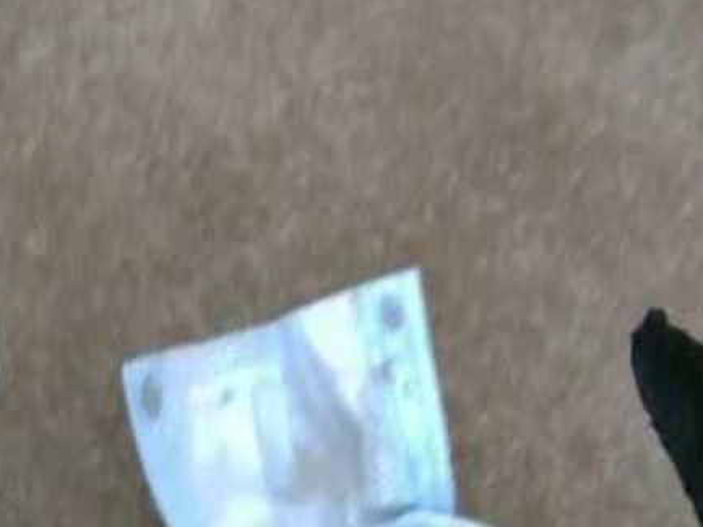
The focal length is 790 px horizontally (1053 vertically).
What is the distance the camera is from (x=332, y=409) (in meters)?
0.209

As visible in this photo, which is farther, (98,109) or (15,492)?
(98,109)

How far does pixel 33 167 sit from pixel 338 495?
13.9 cm

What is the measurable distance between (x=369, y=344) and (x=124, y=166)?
0.111 m

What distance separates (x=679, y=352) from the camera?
4.73 inches

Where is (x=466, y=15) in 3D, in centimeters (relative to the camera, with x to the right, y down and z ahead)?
(4.7, -7.8, 34.8)

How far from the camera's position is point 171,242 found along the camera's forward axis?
10.28 inches

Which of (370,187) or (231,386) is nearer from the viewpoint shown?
(231,386)

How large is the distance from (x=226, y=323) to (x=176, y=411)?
2.09 inches

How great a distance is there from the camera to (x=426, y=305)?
27.4 cm

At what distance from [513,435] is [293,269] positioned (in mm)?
82

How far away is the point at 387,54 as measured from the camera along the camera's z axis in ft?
1.074

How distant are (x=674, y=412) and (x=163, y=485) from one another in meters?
0.121

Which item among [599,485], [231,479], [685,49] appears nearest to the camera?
[231,479]

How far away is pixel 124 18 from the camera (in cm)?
30.4

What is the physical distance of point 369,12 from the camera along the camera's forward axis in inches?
13.24

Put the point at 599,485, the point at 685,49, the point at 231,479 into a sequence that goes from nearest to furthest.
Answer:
the point at 231,479 → the point at 599,485 → the point at 685,49

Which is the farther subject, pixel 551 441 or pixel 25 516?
pixel 551 441

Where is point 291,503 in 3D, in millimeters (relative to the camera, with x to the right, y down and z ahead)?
(-16, 47, 201)

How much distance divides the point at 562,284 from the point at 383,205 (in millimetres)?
67

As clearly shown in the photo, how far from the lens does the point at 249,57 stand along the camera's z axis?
0.309 m

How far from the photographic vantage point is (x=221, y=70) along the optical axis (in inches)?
11.91

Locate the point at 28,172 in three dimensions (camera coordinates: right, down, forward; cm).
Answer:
(-11.0, -2.3, 26.1)
